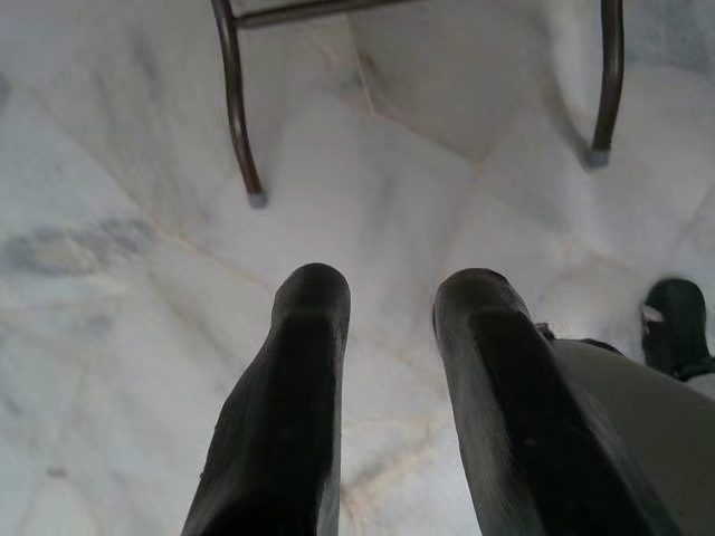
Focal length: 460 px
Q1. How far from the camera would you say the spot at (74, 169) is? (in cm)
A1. 66.2

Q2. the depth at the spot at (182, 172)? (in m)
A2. 0.638

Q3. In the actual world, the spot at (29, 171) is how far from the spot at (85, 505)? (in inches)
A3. 19.9

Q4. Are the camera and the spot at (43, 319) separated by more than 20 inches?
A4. Yes

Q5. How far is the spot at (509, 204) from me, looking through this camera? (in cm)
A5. 58.1

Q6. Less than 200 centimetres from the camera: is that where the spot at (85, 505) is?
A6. Yes

